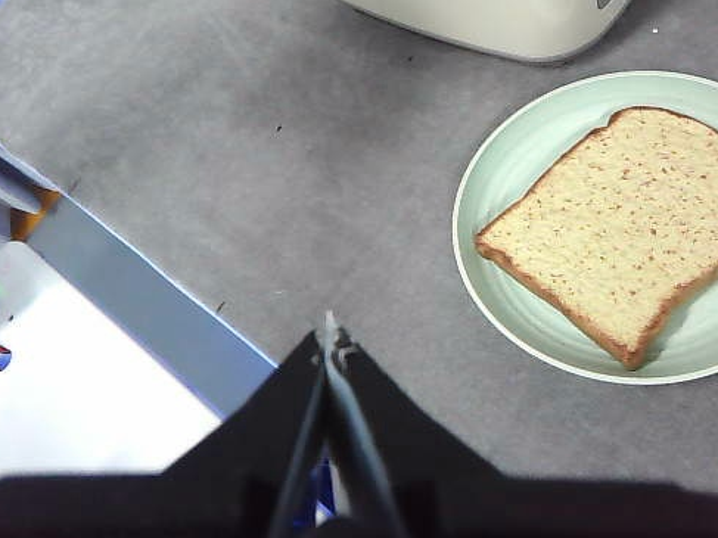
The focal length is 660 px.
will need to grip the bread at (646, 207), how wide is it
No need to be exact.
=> I'd estimate 14 centimeters.
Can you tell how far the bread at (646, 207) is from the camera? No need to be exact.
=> I'd estimate 38 centimeters.
